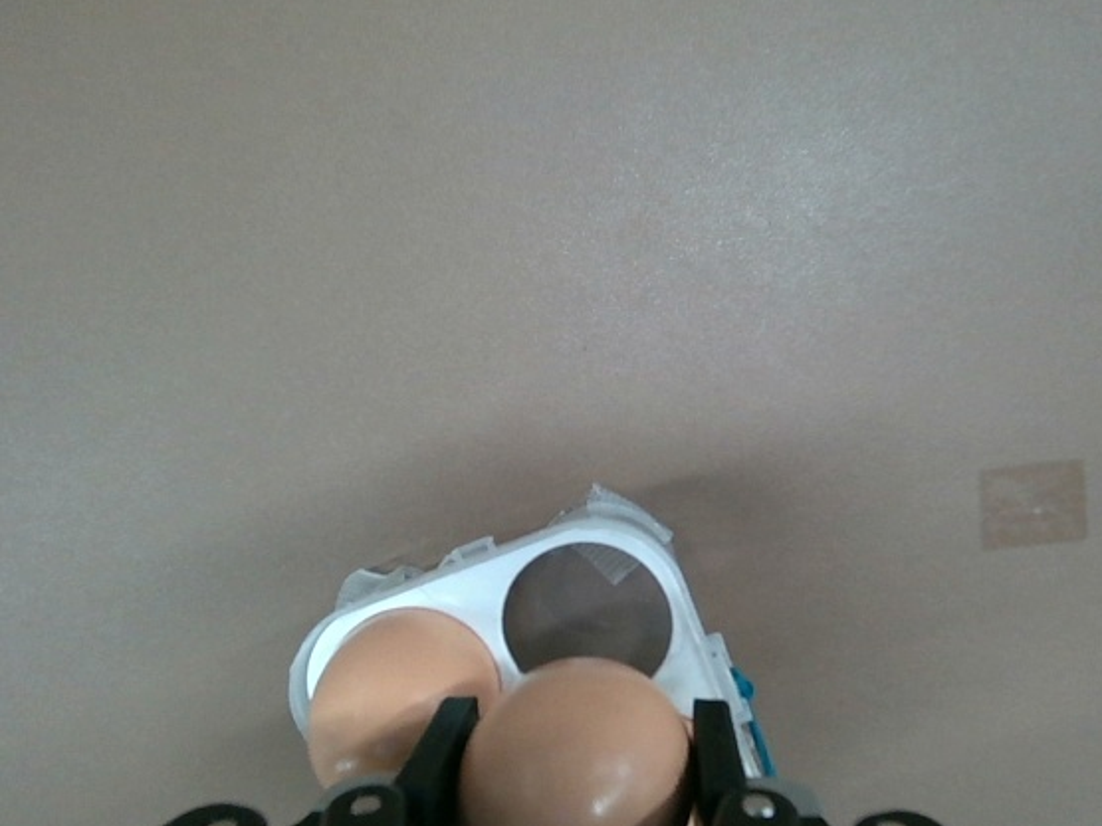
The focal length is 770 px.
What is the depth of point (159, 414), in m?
0.215
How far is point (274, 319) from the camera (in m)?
0.212
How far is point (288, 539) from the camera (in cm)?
21.9
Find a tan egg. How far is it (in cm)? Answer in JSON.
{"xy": [411, 658], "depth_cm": 16.4}
